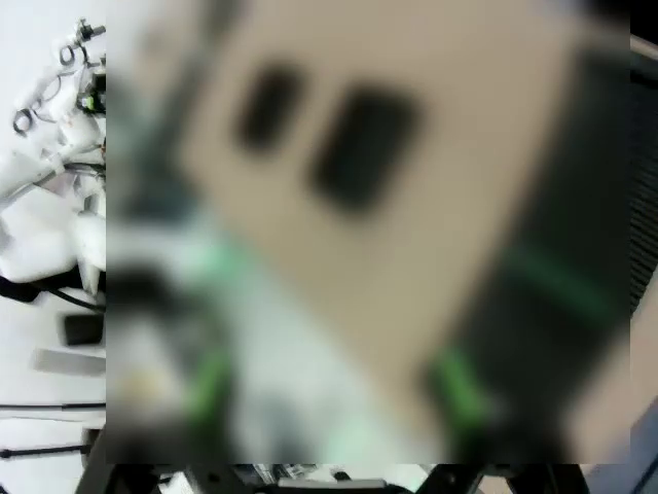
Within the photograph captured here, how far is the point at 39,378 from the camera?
1978 mm

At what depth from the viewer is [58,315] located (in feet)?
8.799

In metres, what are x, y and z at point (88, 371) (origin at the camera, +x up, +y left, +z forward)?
(-0.423, 0.881, 1.101)

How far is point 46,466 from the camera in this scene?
1.736 meters

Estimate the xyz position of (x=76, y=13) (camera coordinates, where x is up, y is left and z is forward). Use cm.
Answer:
(196.9, 205.9, 199.8)

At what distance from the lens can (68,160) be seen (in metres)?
0.769

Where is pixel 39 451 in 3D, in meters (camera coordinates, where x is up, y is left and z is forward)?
(-1.393, 2.063, 1.746)

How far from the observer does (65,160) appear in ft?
2.506

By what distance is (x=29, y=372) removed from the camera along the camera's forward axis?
1968 mm

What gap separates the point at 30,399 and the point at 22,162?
2.156 meters

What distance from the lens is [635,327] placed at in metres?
0.290

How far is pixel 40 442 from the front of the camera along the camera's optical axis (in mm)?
1790

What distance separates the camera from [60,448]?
1879 mm
